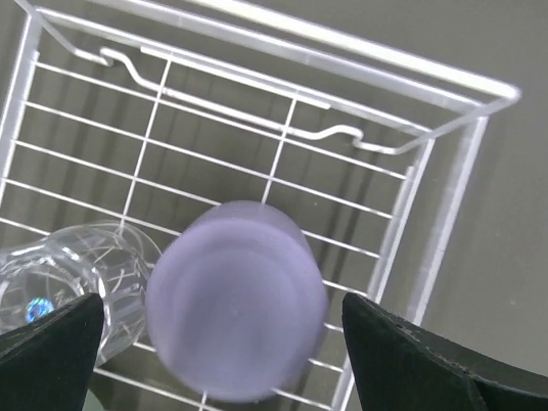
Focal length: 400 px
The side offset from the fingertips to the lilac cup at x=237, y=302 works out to 6 mm right.
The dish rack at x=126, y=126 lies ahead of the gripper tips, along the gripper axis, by 184 mm.
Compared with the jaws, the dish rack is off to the left.
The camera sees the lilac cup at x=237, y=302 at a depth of 130 mm.
